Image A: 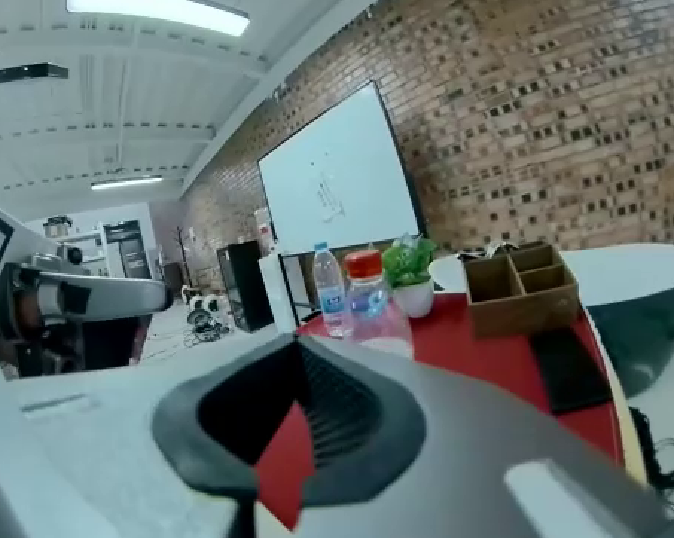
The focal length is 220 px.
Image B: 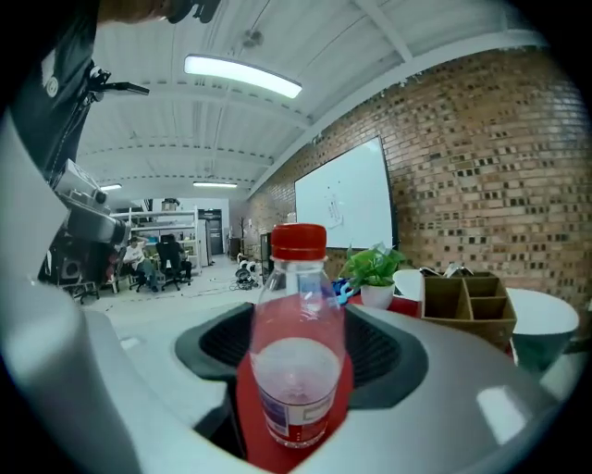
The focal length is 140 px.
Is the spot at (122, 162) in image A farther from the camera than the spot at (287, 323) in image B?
yes

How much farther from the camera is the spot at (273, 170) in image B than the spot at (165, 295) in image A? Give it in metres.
3.041 m

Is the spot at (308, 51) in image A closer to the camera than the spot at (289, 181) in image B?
yes

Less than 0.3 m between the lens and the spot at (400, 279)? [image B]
no

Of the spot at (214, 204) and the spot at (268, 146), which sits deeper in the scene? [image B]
the spot at (214, 204)

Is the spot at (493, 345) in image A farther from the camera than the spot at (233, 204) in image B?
no

